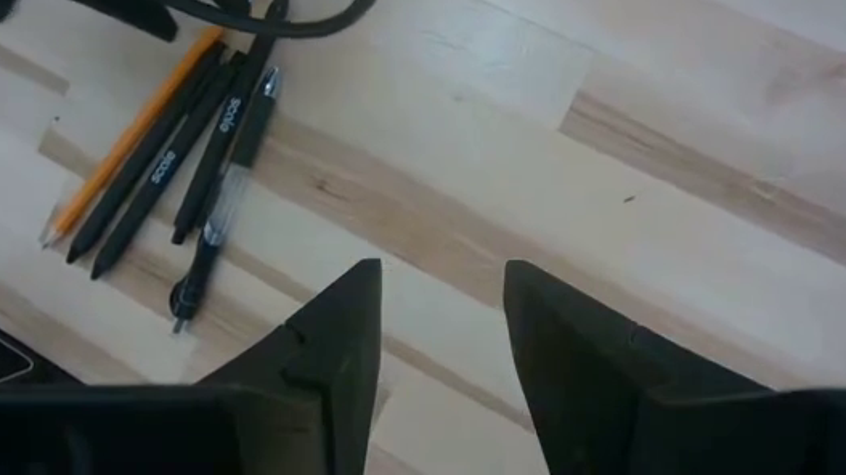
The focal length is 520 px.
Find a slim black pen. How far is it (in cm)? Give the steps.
Location: (195, 82)
Edges: (68, 262), (222, 45)
Size in the image = √((222 - 68)² + (262 - 45)²) = 266 px
True size ≈ 14.6 cm
Depth = focal length · true size / size in the image = 520 · 14.6 / 266 = 28.5 cm
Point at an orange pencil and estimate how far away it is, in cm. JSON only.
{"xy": [74, 211], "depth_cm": 28.6}
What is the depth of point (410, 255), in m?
0.260
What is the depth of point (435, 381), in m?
0.255
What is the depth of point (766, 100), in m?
0.239
